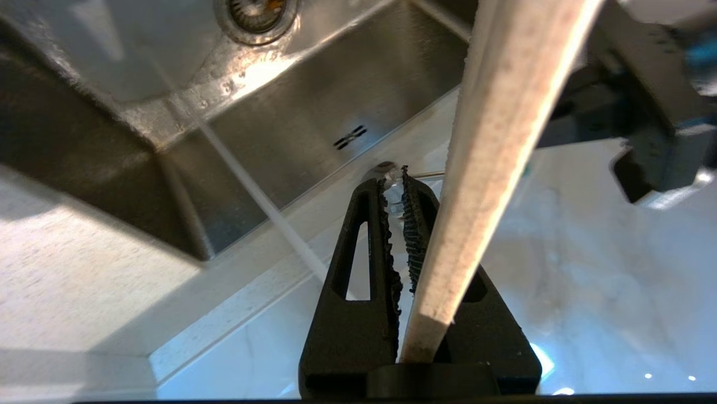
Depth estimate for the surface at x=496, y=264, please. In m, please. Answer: The estimated depth of the surface at x=496, y=264 from the camera is 0.512m.
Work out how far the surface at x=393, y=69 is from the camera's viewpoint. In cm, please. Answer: The range from the camera to the surface at x=393, y=69 is 53.8cm.
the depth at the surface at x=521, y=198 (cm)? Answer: Seen from the camera, the surface at x=521, y=198 lies at a depth of 54.2cm.
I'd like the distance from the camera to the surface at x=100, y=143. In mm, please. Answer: The camera sees the surface at x=100, y=143 at a depth of 395mm.
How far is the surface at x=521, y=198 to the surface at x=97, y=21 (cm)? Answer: The direct distance between the surface at x=521, y=198 and the surface at x=97, y=21 works out to 58.5cm.
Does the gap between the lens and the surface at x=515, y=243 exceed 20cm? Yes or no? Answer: yes
